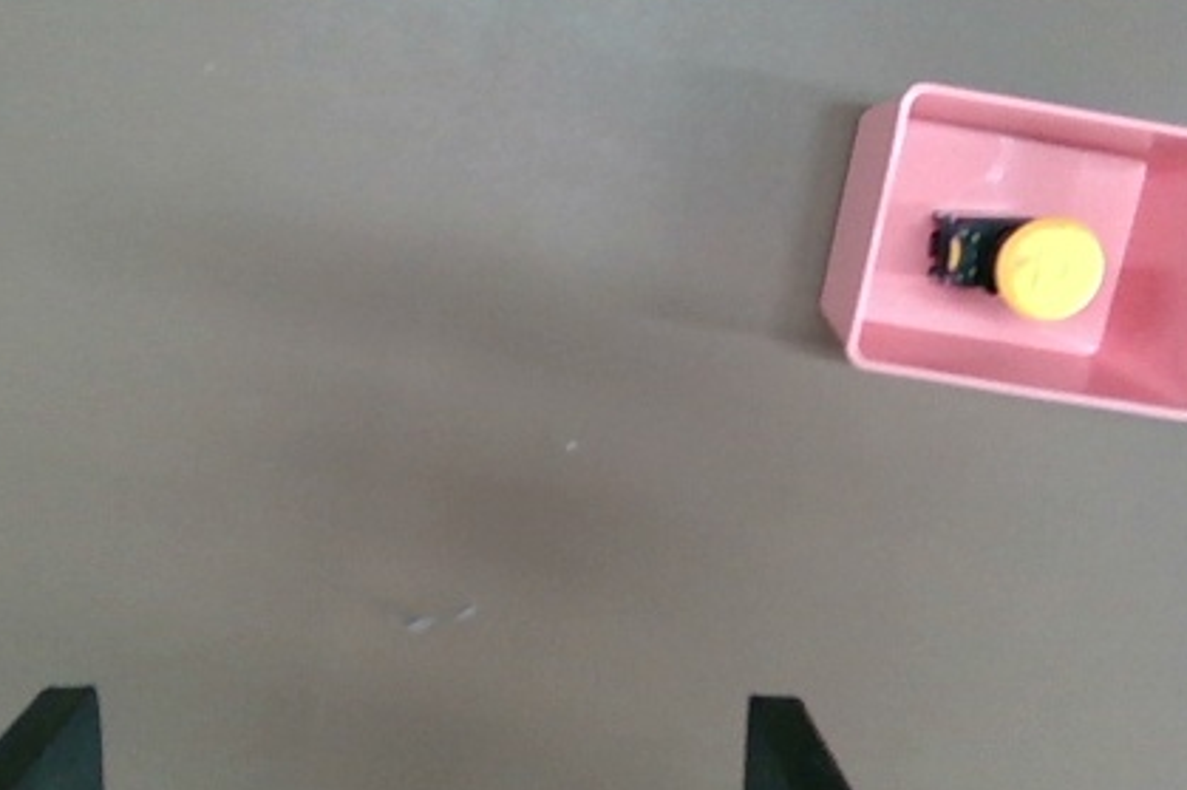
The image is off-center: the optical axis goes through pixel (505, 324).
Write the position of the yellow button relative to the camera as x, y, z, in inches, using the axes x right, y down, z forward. [8.0, -0.9, 16.1]
